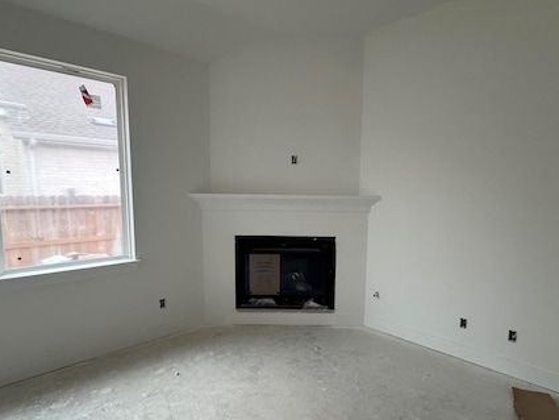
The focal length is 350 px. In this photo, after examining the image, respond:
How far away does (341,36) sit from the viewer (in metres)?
3.32

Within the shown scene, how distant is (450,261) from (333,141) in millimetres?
1516

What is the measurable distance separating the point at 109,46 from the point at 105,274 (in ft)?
5.86

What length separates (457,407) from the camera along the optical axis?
2.07 m

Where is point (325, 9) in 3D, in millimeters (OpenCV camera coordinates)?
(374, -1563, 2836)

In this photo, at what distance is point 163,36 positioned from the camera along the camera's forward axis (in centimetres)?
297

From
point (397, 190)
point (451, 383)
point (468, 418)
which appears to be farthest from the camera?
point (397, 190)

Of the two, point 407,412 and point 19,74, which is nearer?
point 407,412

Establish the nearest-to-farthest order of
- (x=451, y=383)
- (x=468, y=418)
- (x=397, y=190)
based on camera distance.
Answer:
(x=468, y=418) → (x=451, y=383) → (x=397, y=190)

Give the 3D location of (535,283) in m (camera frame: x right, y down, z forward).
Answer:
(1.80, 0.52, 2.32)

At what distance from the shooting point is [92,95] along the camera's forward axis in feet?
9.46

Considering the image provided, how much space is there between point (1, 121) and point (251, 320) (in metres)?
2.52

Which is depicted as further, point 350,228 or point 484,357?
point 350,228

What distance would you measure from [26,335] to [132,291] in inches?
29.7

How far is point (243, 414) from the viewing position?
6.70 ft

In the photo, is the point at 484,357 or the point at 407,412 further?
the point at 484,357

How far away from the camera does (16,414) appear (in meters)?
2.09

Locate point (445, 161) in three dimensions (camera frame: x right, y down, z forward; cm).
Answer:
(135, -39, 279)

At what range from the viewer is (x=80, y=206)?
2828 millimetres

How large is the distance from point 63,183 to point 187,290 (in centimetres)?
139

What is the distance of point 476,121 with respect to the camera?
103 inches

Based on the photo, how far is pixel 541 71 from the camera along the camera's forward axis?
2294mm

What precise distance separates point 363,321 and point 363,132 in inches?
73.2
